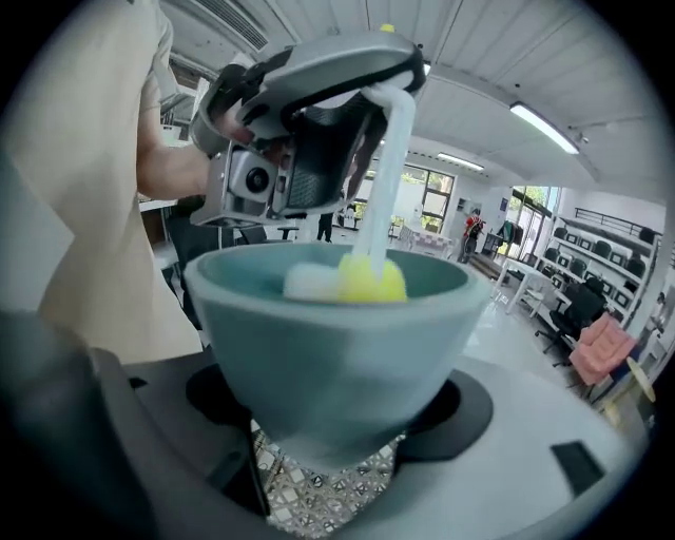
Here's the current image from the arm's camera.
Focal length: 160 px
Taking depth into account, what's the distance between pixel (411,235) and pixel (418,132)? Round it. About 8 feet.
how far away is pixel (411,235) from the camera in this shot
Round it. About 7 feet.
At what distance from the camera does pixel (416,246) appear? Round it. About 7 feet.
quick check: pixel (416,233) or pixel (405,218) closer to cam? Pixel (416,233).
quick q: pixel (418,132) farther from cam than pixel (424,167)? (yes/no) No.
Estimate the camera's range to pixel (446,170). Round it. About 13 feet.
